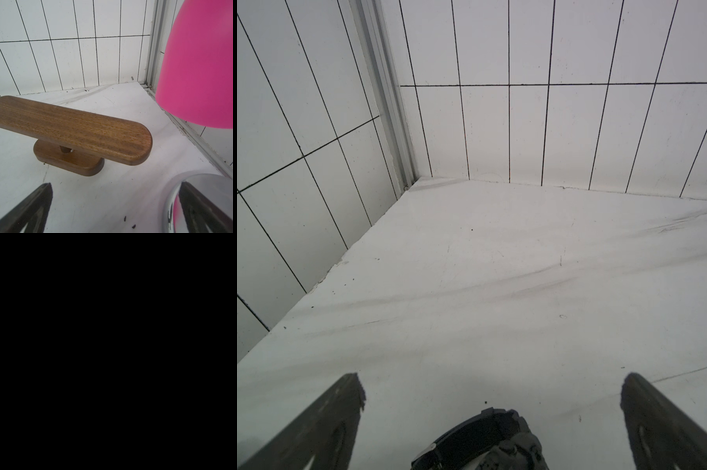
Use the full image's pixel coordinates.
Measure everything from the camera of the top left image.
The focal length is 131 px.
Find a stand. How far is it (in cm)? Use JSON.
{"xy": [65, 128], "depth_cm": 17.0}
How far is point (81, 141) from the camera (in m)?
0.158
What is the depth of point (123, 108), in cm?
35.3
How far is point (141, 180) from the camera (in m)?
0.203
